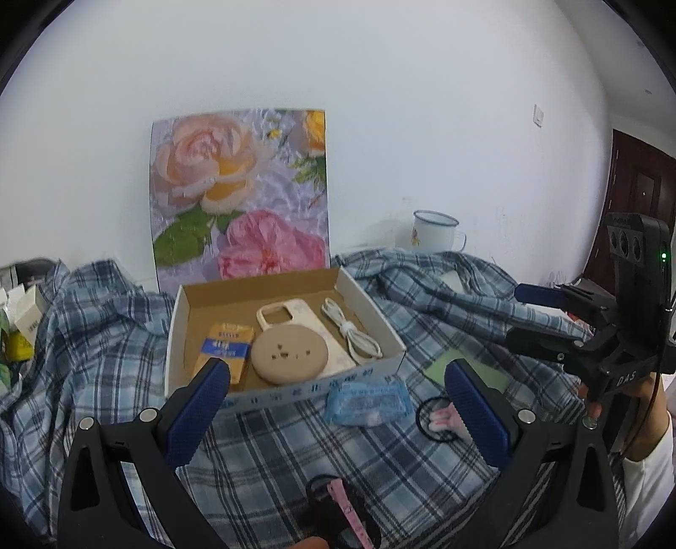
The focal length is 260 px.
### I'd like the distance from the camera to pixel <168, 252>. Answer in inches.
It's about 13.6 inches away.

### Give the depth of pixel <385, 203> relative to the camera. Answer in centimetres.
Maybe 58.7 centimetres.

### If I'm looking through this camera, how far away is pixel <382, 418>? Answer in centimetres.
Approximately 21.7 centimetres.

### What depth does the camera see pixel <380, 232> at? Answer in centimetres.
I'd say 62.0 centimetres.

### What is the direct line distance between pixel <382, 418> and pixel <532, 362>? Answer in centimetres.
22.1 centimetres or so.

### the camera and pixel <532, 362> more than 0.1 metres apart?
yes

